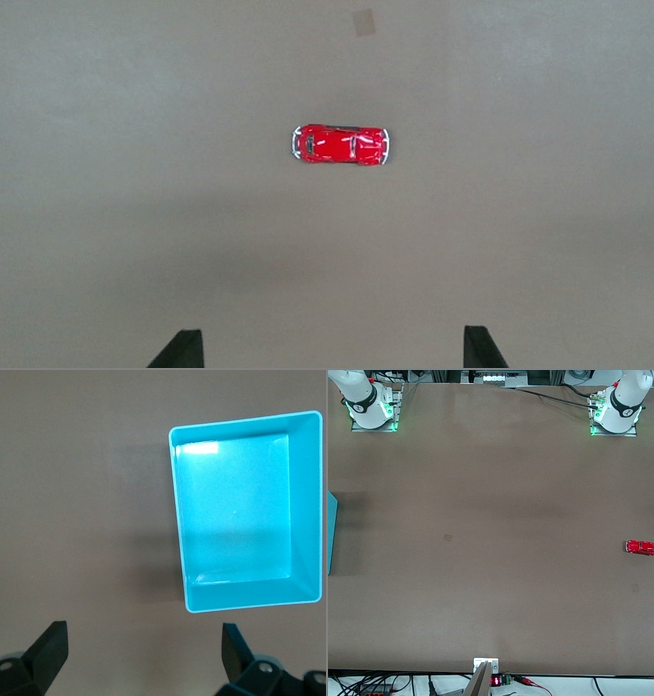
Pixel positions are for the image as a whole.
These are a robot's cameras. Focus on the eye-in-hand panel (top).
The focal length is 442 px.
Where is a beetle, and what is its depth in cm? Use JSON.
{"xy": [340, 145], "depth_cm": 50.7}
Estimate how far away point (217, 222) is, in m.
0.548
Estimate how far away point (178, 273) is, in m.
0.558
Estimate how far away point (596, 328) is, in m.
0.572
